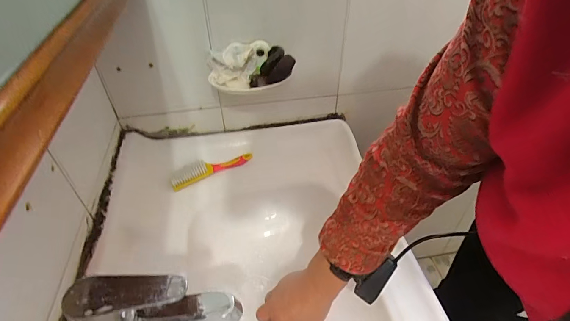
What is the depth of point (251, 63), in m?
0.564
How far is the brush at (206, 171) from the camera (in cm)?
67.9
